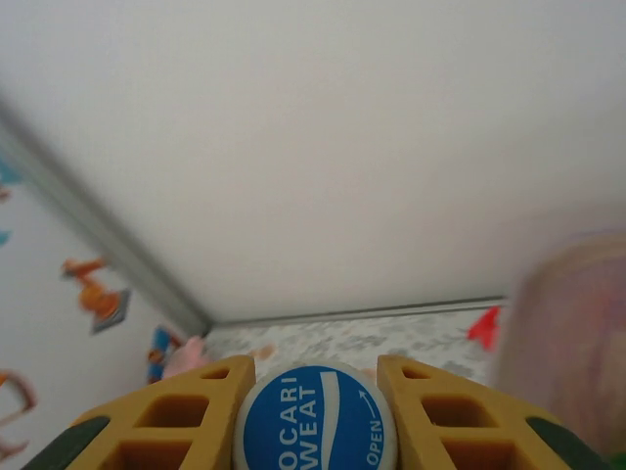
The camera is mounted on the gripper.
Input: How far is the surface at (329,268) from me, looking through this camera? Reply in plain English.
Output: Its depth is about 0.779 metres.
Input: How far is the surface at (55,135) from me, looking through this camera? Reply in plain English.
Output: Its depth is about 0.778 metres.
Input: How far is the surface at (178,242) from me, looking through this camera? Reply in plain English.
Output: Its depth is about 0.891 metres.
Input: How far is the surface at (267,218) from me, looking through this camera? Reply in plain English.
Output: Its depth is about 0.738 metres.
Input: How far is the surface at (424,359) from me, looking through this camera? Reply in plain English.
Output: Its depth is about 0.621 metres.
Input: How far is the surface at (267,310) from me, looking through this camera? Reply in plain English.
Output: Its depth is about 0.963 metres.
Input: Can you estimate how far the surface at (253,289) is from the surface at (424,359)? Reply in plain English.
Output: Best guess: 0.444 metres.
